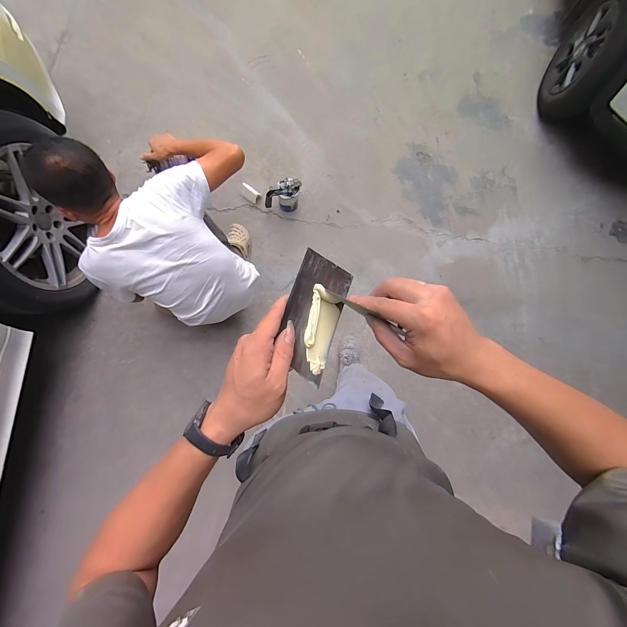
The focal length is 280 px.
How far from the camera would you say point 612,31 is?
3.899ft

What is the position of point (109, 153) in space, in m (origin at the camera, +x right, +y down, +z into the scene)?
(-1.080, -0.847, 1.507)

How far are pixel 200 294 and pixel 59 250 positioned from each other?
686mm

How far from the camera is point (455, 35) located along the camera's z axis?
1.622m

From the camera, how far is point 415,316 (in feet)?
0.858

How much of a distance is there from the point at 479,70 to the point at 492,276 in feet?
3.946

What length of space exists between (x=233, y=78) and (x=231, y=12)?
0.504 m

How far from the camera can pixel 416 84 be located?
5.430 ft

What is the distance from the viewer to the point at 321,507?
268mm

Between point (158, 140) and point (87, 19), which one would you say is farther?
point (87, 19)

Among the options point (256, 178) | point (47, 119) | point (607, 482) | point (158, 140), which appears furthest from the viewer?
point (256, 178)

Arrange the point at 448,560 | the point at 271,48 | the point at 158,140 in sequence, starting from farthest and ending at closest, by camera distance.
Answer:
the point at 271,48 > the point at 158,140 > the point at 448,560

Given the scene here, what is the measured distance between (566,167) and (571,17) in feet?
2.306

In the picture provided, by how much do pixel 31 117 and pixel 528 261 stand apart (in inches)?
88.96

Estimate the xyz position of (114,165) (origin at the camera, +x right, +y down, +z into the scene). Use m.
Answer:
(-1.060, -0.790, 1.512)

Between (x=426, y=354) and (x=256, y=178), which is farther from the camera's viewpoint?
(x=256, y=178)

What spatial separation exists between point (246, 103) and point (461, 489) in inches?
90.17

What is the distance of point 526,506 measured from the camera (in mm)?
1328

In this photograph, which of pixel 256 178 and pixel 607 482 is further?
pixel 256 178

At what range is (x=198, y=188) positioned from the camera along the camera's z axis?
0.892 m

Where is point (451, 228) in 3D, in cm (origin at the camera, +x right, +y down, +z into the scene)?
(76.4, -46.8, 157.1)

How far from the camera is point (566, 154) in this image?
152.1 centimetres

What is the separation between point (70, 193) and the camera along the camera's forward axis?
734mm
